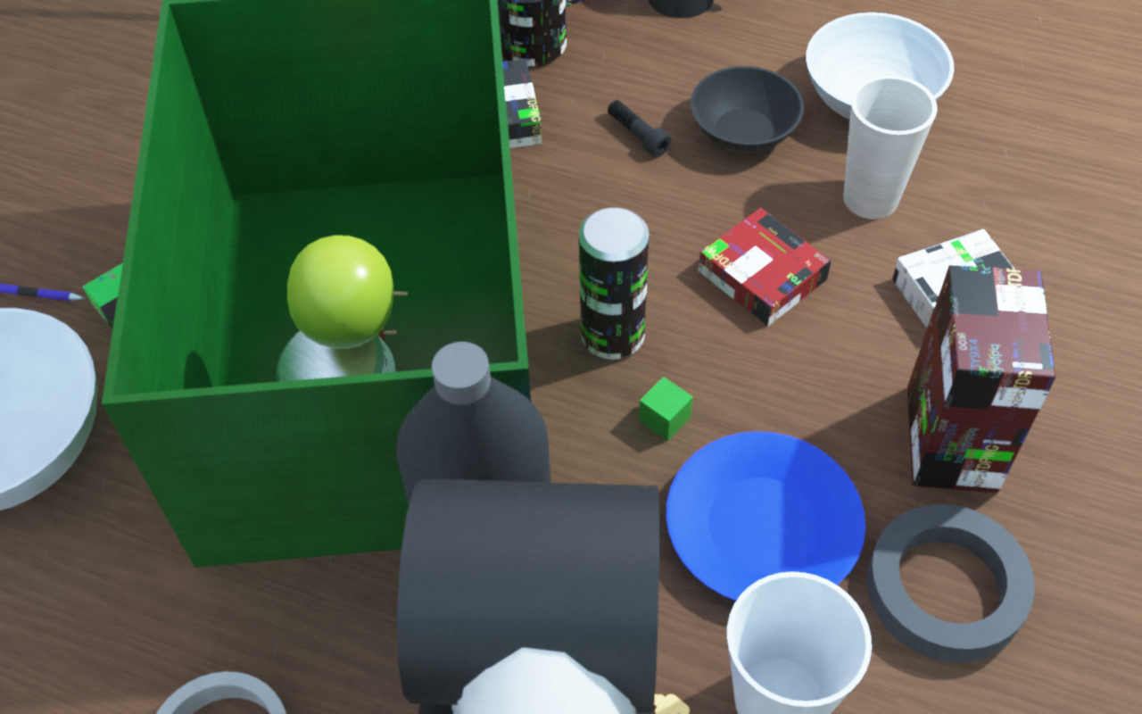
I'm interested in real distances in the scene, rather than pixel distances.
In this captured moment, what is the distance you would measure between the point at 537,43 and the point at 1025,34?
48.9 centimetres

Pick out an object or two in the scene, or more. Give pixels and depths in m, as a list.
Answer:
- bowl [747, 108]: 1.228 m
- box [764, 266]: 1.085 m

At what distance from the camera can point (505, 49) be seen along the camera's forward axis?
1263 mm

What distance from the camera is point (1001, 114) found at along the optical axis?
1.223 metres

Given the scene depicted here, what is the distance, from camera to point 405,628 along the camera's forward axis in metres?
0.577

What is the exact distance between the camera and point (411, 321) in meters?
1.088

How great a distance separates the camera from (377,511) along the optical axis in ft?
3.012

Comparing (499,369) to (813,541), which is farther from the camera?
(813,541)

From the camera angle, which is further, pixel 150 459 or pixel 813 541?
pixel 813 541

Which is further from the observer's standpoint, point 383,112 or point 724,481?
point 383,112

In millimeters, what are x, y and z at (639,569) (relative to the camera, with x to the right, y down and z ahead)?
(30, 95, 575)

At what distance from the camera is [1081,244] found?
3.697 ft

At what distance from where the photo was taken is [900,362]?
105.7 centimetres

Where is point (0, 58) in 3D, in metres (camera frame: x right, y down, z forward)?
(-0.574, -0.301, 1.298)

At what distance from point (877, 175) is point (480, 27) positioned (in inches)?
14.05

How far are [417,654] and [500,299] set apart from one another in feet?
1.810

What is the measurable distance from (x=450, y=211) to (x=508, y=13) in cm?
21.0

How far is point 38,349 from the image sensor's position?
103.7cm
